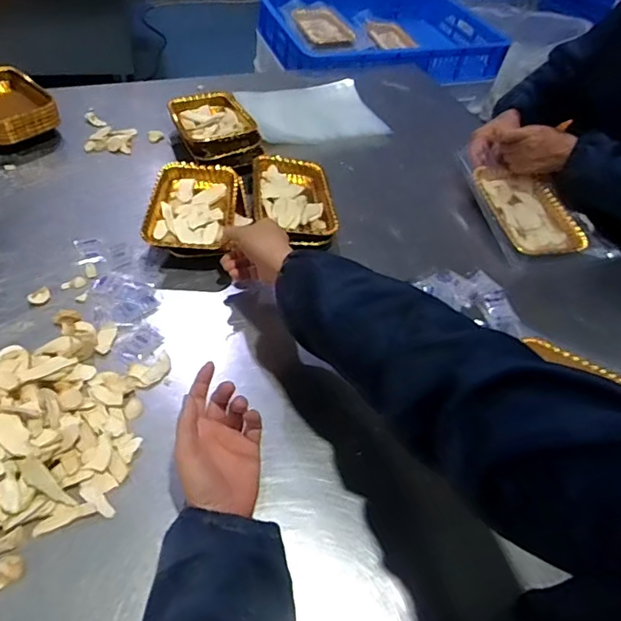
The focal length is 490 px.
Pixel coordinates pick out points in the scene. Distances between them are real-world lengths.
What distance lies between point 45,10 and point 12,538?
249.2cm

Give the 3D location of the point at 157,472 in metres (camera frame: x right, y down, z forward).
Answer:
(-0.153, 0.159, 0.497)

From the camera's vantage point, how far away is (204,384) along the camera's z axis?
0.487 meters

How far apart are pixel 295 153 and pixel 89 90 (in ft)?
1.568

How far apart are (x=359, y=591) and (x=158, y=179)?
58.8 cm

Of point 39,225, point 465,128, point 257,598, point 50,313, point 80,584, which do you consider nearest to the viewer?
point 257,598

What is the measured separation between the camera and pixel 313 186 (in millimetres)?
808

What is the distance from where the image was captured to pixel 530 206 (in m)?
0.841

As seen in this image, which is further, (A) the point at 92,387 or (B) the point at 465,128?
(B) the point at 465,128

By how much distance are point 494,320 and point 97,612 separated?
21.81 inches

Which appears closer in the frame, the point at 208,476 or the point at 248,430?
the point at 208,476

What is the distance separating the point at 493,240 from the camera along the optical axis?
79.1 centimetres

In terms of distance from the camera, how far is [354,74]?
1124 millimetres

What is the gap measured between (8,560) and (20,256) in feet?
1.260

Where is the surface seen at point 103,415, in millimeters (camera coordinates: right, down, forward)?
(-219, 110, 518)

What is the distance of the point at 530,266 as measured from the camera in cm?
74.3

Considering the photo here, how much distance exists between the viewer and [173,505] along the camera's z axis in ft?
1.592

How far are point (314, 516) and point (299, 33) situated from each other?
3.911 ft

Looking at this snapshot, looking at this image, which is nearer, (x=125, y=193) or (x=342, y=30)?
(x=125, y=193)

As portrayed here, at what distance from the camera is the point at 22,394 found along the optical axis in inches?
19.57

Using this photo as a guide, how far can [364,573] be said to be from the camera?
18.57 inches

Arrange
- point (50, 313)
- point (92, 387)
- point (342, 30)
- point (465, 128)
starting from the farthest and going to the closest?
point (342, 30) > point (465, 128) > point (50, 313) > point (92, 387)

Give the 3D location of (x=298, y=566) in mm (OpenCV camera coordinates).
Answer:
(-13, 233, 479)
